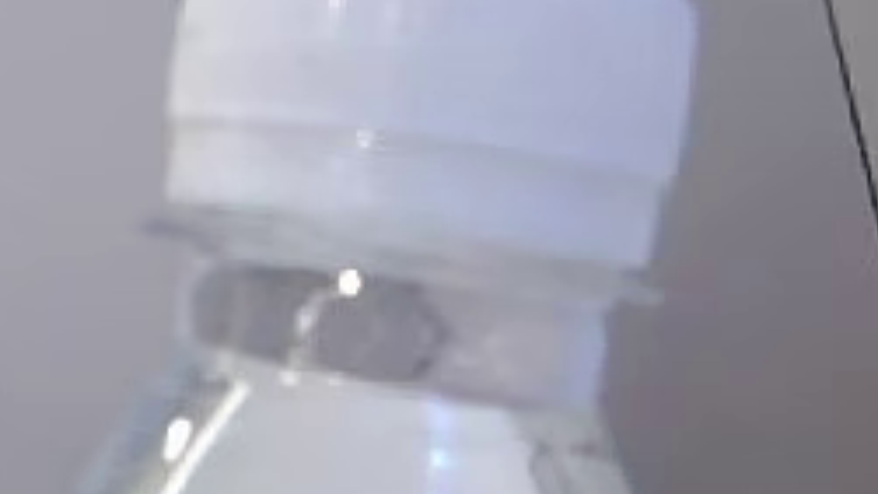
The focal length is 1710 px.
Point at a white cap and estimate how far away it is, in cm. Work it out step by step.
Pixel: (400, 82)
Edges: (177, 54), (684, 113)
Span in the image = √((684 − 177)² + (113 − 54)²) = 510 px
Real span ≈ 3.1 cm
Distance from the camera = focal length × real span ÷ span in the image = 1710 × 3.1 ÷ 510 = 10.4 cm
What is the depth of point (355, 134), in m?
0.098
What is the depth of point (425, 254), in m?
0.099
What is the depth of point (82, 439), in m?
1.344
